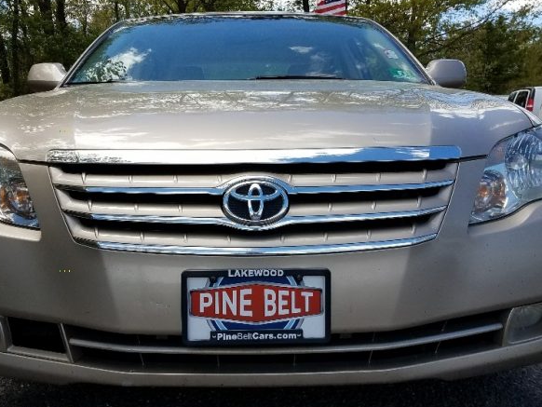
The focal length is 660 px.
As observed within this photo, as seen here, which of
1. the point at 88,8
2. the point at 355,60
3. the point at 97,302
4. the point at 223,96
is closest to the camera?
the point at 97,302

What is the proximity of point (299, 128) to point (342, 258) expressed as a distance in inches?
14.7

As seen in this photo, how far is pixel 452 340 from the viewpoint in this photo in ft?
5.75

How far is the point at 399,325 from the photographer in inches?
64.6

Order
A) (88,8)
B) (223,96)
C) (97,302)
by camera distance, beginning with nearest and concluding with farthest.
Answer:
(97,302), (223,96), (88,8)

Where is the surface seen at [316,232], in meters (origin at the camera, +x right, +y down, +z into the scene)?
(0.11, 0.07, 1.63)

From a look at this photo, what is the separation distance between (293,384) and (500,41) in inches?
1387

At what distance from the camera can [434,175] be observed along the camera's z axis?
1.71 m

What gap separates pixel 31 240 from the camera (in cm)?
165

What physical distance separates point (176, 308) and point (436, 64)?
6.52ft

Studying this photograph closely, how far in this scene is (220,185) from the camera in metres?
1.61

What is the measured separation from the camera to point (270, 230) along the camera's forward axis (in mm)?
1605

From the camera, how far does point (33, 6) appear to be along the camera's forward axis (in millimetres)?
16752

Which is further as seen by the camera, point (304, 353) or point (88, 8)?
point (88, 8)

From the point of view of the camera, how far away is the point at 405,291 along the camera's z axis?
163 cm

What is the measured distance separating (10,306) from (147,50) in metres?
1.67

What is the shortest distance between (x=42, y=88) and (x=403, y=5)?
67.2 feet

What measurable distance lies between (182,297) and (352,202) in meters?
0.48

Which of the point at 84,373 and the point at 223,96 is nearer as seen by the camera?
the point at 84,373

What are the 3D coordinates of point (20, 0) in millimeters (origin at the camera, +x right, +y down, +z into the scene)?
(-6048, -4908, 15780)

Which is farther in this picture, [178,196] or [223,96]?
[223,96]

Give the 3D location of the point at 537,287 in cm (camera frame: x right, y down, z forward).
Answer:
(72, 23, 178)

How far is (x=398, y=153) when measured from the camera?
5.52ft
